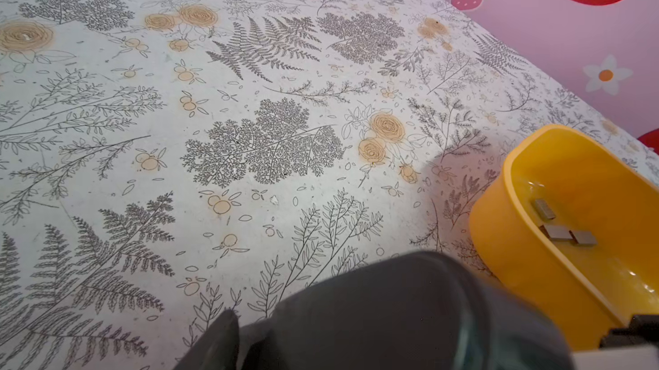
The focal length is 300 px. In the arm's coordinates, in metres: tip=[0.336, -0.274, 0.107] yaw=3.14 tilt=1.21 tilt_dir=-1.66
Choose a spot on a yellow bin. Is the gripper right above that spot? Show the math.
Yellow bin: pixel (658, 266)
Going straight down, the gripper lands at: (334, 326)
Offset right in the image ≈ 0.321 m
Offset up in the image ≈ 0.082 m
Image right, in the arm's axes = (cos(yaw), sin(yaw)) = (cos(3.14), sin(3.14)) = (-1.000, 0.002)
Image up, in the arm's axes = (-sin(yaw), cos(yaw)) = (-0.002, -1.000)
Move = offset right × image right + offset up × image up = 0.321 × (-1.000, 0.002) + 0.082 × (-0.002, -1.000) = (-0.321, -0.081) m
Goal = tip + move = (0.336, -0.274) + (-0.321, -0.081) = (0.015, -0.355) m
Distance to move = √((-0.321)² + (-0.081)²) = 0.331 m
Lined up (within 0.02 m)? 0.331 ≥ 0.02, so no
